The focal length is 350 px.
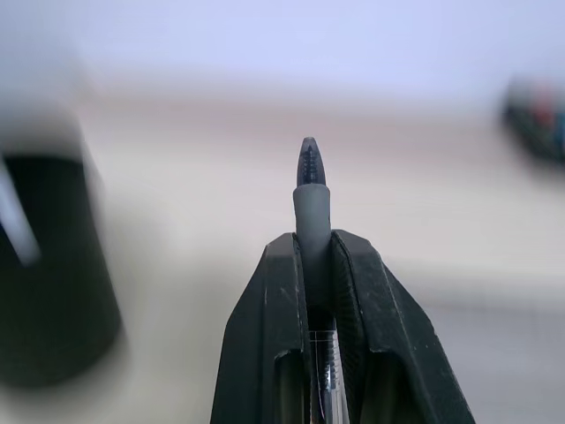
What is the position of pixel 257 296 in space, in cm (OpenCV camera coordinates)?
(-0.5, 1.6, 6.9)

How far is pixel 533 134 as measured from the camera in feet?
1.392

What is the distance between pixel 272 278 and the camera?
0.236ft

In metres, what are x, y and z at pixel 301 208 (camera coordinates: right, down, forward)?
(0.005, -0.001, 0.094)

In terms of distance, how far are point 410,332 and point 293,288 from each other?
2.3 centimetres

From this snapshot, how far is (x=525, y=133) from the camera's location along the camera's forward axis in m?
0.442

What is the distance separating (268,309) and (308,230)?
30 mm

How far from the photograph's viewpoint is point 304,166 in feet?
0.347

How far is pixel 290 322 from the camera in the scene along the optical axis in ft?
0.202

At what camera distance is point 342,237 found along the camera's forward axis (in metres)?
0.086

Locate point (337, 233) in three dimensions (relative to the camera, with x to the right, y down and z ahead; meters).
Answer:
(0.014, 0.005, 0.088)

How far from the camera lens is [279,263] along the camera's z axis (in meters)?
0.077

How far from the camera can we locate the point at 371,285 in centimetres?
6.8

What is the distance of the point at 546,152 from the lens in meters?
0.391
